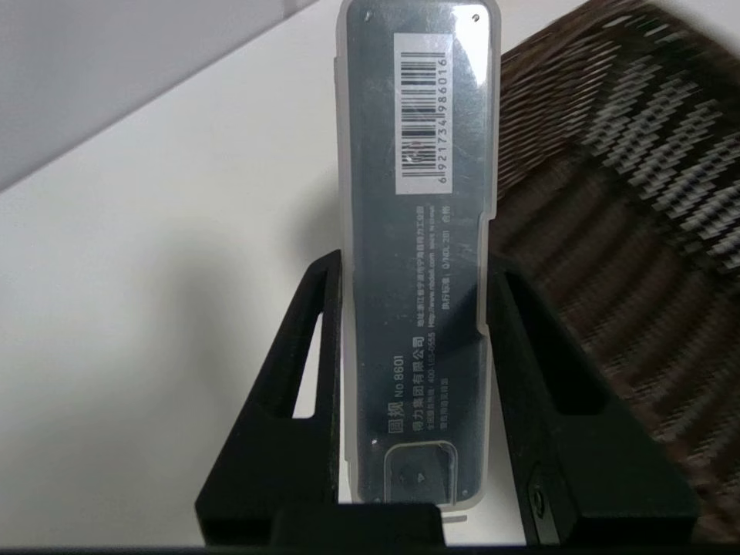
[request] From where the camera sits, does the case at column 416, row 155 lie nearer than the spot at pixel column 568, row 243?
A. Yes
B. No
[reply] A
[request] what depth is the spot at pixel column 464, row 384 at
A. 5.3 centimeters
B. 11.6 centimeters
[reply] B
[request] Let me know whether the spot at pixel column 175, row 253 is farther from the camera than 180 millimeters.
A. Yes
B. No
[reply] A
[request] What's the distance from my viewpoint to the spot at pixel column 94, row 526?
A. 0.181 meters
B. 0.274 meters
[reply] B
